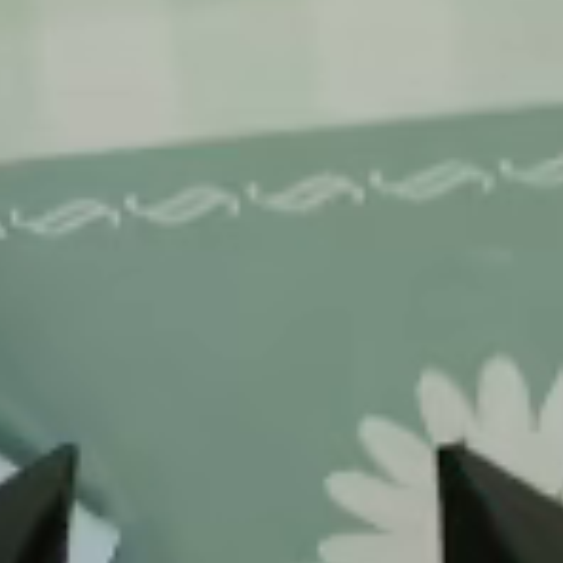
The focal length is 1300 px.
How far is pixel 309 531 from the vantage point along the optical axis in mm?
389

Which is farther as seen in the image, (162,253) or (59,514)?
(162,253)

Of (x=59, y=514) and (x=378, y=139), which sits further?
(x=378, y=139)

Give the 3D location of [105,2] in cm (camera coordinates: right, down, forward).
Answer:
(-5.1, -8.1, 37.5)

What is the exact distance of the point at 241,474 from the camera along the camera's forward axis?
390 millimetres

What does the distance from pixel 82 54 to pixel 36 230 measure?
5.4 cm

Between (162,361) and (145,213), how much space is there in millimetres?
44

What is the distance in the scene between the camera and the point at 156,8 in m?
0.373

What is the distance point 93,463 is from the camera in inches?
15.55

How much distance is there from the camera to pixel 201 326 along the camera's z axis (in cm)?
38.5

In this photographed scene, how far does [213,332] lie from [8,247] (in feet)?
0.219

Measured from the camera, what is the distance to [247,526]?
392 mm

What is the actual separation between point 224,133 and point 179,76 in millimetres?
21

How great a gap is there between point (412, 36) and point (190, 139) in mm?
70

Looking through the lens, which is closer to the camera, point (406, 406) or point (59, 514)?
point (59, 514)

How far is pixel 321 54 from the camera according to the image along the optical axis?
369mm

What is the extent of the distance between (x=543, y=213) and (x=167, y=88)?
113 millimetres

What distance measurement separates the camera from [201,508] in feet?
1.289

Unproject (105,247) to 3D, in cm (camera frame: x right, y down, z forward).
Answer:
(-5.2, -1.0, 38.5)

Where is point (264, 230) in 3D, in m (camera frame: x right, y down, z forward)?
(-0.005, -0.015, 0.379)

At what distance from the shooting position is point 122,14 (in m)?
0.374
